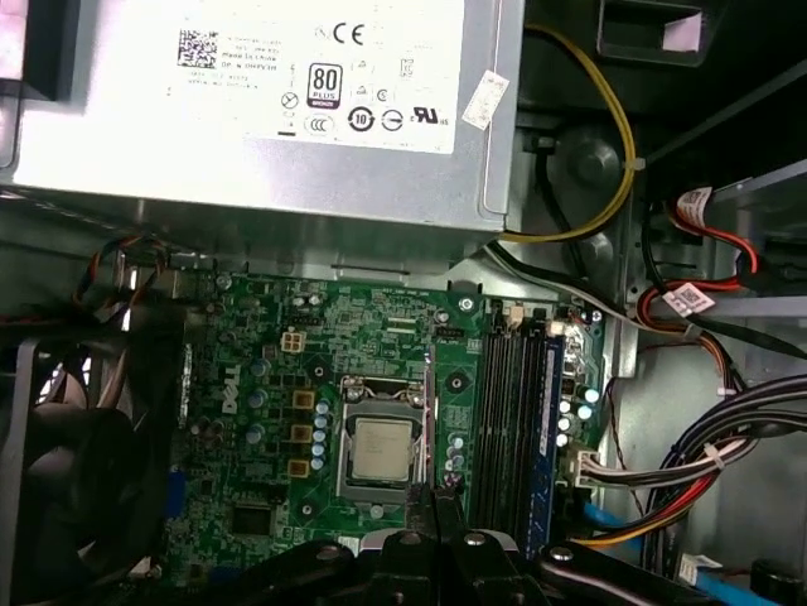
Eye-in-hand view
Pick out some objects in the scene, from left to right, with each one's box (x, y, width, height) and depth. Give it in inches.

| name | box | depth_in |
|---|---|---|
| black cooling fan | [0, 333, 180, 273] | 6.3 |
| green motherboard | [163, 273, 330, 314] | 10.6 |
| silver computer processor | [352, 418, 60, 64] | 10.5 |
| red cable | [637, 276, 104, 47] | 8.4 |
| black cable bundle | [642, 375, 165, 203] | 8.7 |
| red cable | [658, 476, 57, 42] | 8.8 |
| red cable | [673, 208, 86, 66] | 8.1 |

